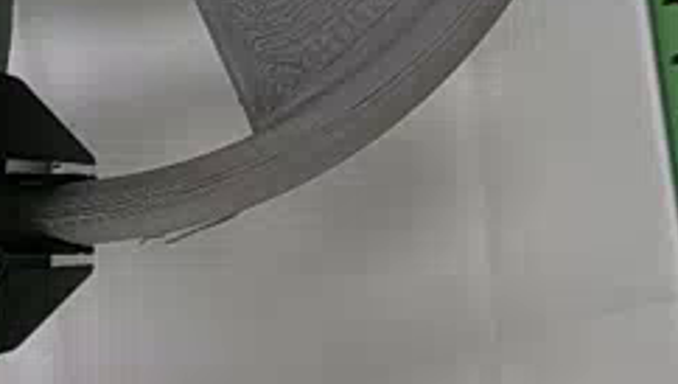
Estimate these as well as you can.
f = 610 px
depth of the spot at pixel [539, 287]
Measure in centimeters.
44.4 cm.
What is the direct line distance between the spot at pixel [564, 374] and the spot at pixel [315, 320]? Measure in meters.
Approximately 0.207 m.
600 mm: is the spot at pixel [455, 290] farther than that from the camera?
Nope.
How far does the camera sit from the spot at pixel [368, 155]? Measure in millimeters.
About 394 mm from the camera.
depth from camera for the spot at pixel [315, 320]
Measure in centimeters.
The camera is 36.7 cm from the spot at pixel [315, 320].
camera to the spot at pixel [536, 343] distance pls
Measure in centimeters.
Roughly 43.8 cm from the viewpoint.
